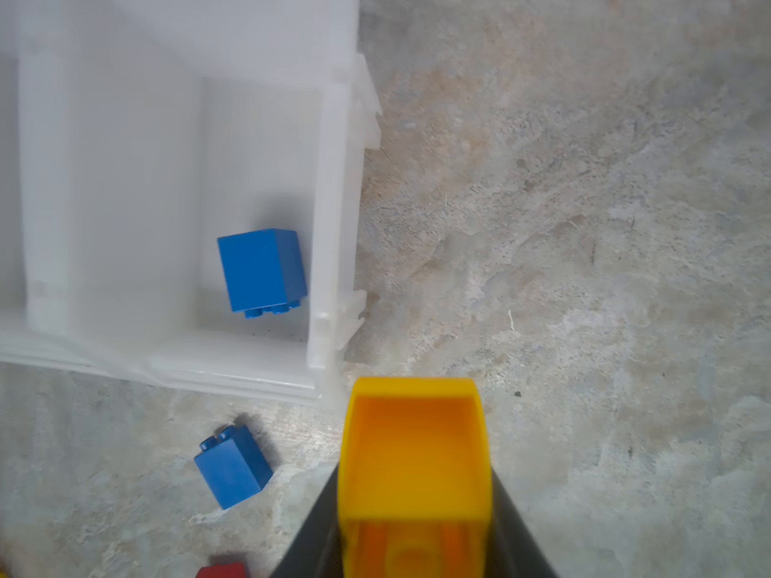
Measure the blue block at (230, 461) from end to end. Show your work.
Physical size ≈ 4.2 cm
Edge pixels: (217, 437), (250, 496)
Size in the image = √((250 − 217)² + (496 − 437)²) = 68 px
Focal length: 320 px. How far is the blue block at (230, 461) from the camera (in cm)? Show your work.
Depth = focal length × physical size ÷ size in the image = 320 × 4.2 ÷ 68 = 19.8 cm
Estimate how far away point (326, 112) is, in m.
0.121
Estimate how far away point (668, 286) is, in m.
0.193
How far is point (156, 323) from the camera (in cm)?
17.7
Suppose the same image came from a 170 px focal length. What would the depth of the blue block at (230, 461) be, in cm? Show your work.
Depth = focal length × physical size ÷ size in the image = 170 × 4.2 ÷ 68 = 10.5 cm
